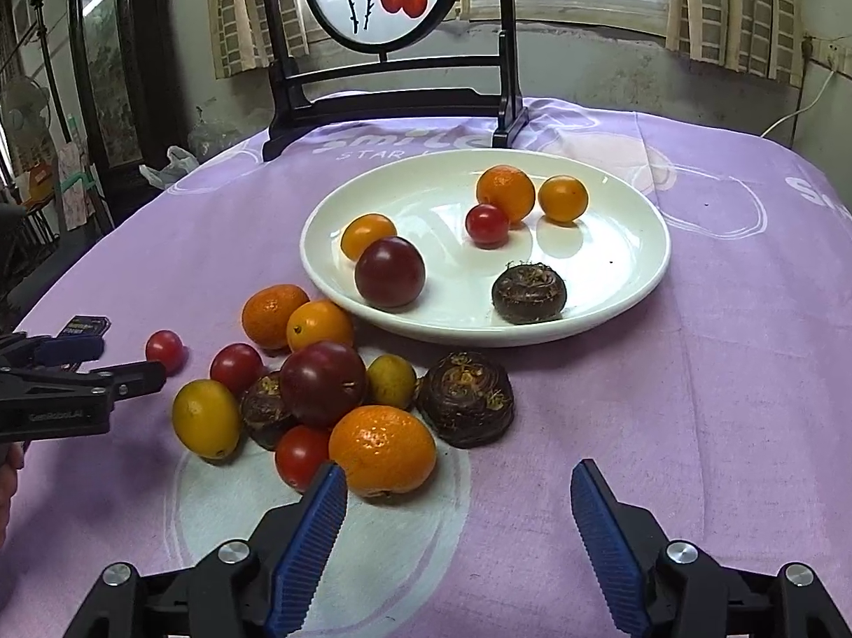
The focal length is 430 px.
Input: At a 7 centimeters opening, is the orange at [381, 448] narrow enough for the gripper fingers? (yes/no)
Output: Yes
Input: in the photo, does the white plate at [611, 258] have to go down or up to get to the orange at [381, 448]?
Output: down
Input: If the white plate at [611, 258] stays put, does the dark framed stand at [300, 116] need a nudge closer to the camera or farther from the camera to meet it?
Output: closer
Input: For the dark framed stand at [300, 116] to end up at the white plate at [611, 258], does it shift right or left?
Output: right
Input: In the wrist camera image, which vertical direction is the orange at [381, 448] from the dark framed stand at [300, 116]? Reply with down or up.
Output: down
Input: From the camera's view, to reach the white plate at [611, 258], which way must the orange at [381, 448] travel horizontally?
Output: right
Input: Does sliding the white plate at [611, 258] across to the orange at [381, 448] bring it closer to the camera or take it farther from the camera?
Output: closer
